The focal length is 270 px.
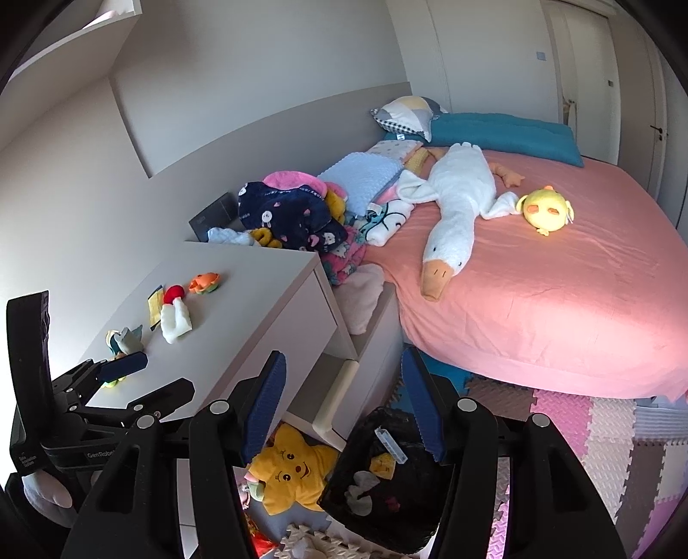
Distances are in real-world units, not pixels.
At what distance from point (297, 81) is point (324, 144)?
0.35 meters

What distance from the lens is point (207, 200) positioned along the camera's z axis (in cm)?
70.0

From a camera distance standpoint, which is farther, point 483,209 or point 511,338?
point 483,209

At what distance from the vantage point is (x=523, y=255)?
2.199 feet

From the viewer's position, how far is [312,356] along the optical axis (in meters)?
0.47

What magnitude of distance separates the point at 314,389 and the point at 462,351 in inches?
20.33

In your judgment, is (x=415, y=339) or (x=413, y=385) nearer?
(x=413, y=385)

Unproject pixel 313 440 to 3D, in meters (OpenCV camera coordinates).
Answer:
(-0.112, 0.555, 0.848)

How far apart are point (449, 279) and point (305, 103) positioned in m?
0.96

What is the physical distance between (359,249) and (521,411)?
2.737 feet

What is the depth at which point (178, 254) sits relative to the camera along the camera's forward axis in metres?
0.60

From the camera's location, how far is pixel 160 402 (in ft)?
0.41

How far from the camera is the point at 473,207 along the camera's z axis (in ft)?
2.52

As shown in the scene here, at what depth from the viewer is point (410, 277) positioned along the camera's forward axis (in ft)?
2.48

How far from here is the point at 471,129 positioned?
131.0 cm

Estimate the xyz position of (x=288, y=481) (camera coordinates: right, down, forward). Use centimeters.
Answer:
(-18.6, 64.3, 69.6)

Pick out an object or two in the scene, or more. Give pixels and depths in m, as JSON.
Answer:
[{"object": "yellow star plush", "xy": [293, 473], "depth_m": 0.720}, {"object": "black-lined trash bin", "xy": [344, 473], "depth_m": 0.664}]

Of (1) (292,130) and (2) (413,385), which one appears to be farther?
(1) (292,130)
